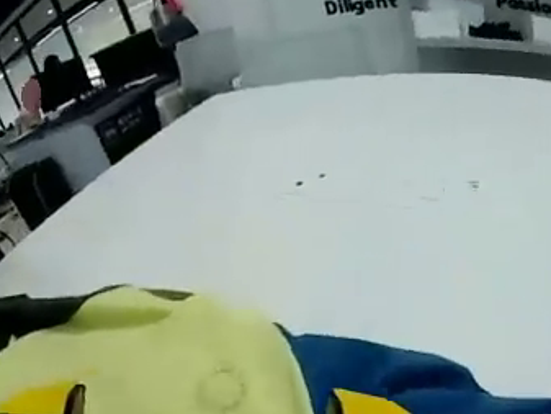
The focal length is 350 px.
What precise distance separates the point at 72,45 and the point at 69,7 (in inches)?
20.60

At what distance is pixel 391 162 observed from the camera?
458 mm

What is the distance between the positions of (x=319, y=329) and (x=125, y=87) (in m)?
2.536

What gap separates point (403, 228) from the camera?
34.0 cm

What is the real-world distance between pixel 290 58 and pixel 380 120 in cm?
56.8

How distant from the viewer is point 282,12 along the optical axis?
2.333 m

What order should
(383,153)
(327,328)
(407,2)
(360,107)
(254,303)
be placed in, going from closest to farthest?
(327,328)
(254,303)
(383,153)
(360,107)
(407,2)

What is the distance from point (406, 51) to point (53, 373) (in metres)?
2.638

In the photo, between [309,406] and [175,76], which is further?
[175,76]

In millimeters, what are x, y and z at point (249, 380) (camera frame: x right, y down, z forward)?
(-14, 123, 224)

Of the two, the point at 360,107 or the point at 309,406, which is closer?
the point at 309,406

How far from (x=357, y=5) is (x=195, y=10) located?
1189 millimetres

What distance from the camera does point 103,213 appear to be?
1.723 ft

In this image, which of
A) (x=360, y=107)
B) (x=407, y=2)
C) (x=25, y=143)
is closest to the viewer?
(x=360, y=107)

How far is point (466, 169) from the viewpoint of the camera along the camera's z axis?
0.406m

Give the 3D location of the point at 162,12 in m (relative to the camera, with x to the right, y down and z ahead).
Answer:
(-0.754, -1.480, 2.196)

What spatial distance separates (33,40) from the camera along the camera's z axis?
3.548 m

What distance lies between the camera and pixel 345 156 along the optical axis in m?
0.501

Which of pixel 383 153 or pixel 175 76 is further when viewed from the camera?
pixel 175 76

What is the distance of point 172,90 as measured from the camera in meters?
2.247

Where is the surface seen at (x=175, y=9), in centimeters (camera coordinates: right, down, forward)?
(-65.9, -150.8, 221.9)

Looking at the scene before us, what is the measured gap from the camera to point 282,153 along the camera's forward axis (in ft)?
1.838

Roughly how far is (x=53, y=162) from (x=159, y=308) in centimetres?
238.1
